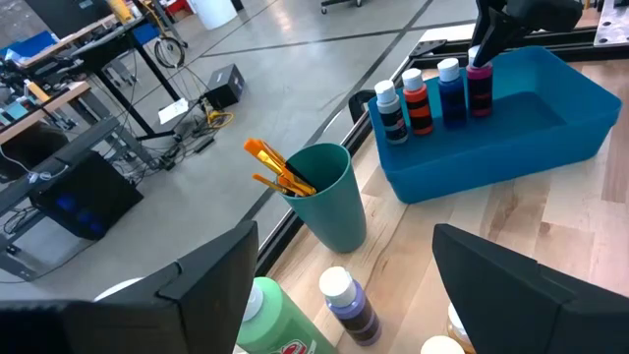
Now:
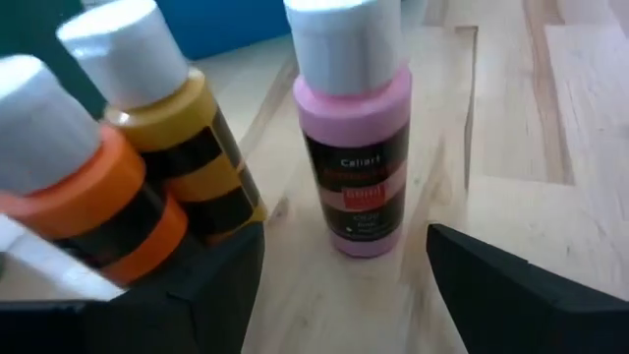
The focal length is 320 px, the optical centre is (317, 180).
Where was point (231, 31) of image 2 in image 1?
[438, 189]
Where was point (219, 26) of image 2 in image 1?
[431, 187]
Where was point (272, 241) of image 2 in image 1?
out of view
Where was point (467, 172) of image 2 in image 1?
out of view
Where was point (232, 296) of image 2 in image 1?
on the gripper
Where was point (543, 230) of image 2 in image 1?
out of view
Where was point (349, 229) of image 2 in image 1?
out of view
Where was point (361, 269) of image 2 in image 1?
out of view
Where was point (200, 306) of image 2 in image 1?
on the gripper
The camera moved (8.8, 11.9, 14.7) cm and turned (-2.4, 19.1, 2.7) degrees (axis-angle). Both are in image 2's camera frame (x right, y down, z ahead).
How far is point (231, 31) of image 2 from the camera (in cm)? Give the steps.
Same point in image 1: (438, 189)
Lens distortion: small
With the camera's turn undone = (438, 189) rotated by (2.4, -19.1, -2.7) degrees = (326, 172)
Shift in y = 172 - 31 = 141 px
Pixels from centre = 172 - 180 = -8 px
Depth = (focal length · move down - pixels from centre · move ahead) / shift = (320 · 11.9 - (-8) · 14.7) / 141 = (3808 - (-117.6)) / 141 = 3925.6 / 141 = 27.8 cm
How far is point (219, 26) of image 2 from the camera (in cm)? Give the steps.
Same point in image 1: (431, 187)
Lens distortion: small
With the camera's turn undone = (431, 187) rotated by (2.4, -19.1, -2.7) degrees = (320, 171)
Shift in y = 171 - 26 = 145 px
Pixels from centre = 171 - 180 = -9 px
Depth = (focal length · move down - pixels from centre · move ahead) / shift = (320 · 11.9 - (-9) · 14.7) / 145 = (3808 - (-132.3)) / 145 = 3940.3 / 145 = 27.2 cm
